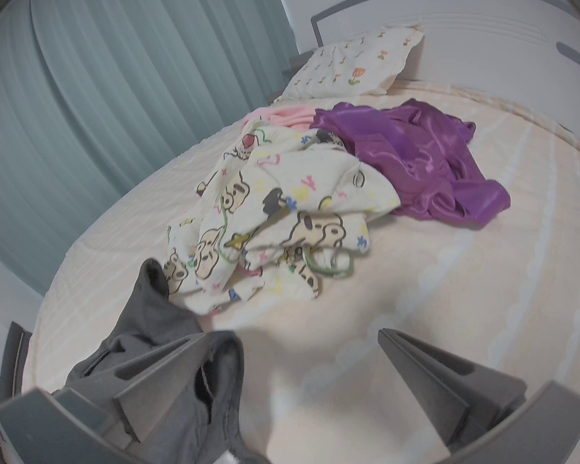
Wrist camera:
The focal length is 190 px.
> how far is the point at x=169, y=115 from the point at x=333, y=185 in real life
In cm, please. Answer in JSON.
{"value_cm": 139.4}
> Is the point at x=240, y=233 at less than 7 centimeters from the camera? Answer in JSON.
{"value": false}
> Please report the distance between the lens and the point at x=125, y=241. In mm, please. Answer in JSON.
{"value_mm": 365}
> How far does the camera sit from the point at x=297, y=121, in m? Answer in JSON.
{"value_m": 0.221}
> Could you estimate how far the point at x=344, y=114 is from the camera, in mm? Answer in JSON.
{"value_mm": 155}
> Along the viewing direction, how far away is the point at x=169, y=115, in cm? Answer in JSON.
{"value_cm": 97.6}
